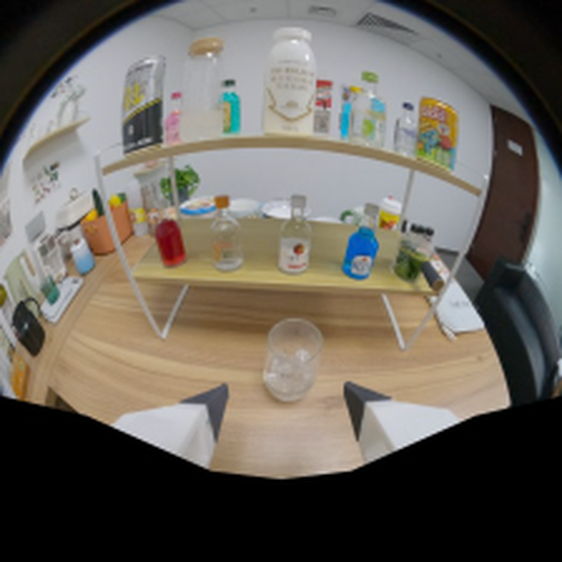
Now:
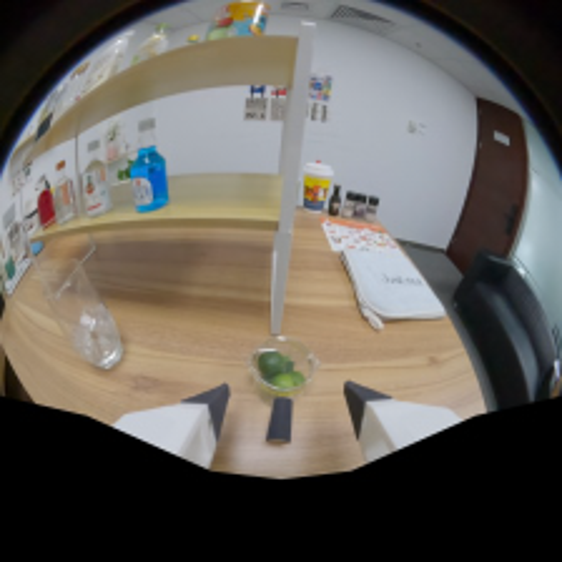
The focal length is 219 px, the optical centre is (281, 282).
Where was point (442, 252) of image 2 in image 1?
[463, 256]
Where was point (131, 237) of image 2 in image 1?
hidden
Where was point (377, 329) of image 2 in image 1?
[452, 340]
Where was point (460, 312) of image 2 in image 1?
[480, 315]
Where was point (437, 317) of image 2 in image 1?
[480, 329]
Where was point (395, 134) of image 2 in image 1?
hidden
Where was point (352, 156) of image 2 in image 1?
[385, 168]
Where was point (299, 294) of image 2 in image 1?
[406, 319]
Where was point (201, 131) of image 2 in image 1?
hidden
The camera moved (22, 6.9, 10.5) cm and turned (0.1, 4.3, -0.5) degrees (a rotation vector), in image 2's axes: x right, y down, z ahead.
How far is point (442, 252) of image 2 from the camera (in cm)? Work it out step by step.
Match in image 1: (463, 256)
Lens distortion: too large to triangulate
Depth ~ 229.6 cm
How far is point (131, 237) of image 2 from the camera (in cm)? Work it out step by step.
Match in image 1: hidden, so can't triangulate
Depth ~ 45.4 cm
